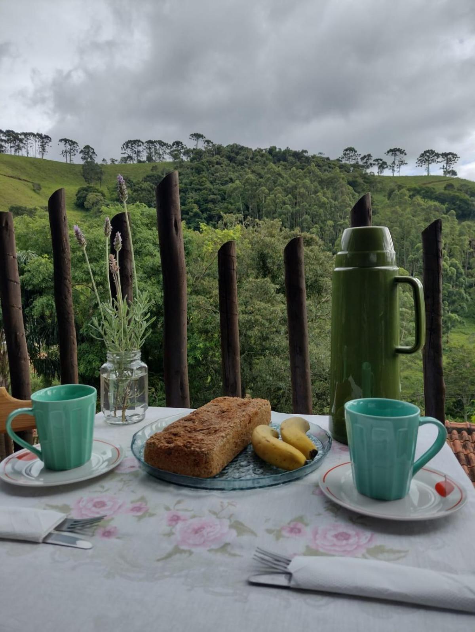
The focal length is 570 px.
Between the green thermos at x=368, y=323 and the lavender sprig at x=123, y=199, the one lying at greater depth is the lavender sprig.
A ruler laid along the green thermos at x=368, y=323 would read about 302 millimeters.
Measured from the camera, the white saucer at x=401, y=508 is 583 millimeters away.
The real-world width of the green thermos at x=368, y=323 is close to 129 millimeters.
The object referred to as the glass plate at x=237, y=468 is roughly 219 millimeters long.
The length of the white saucer at x=401, y=508 is about 156 millimeters.
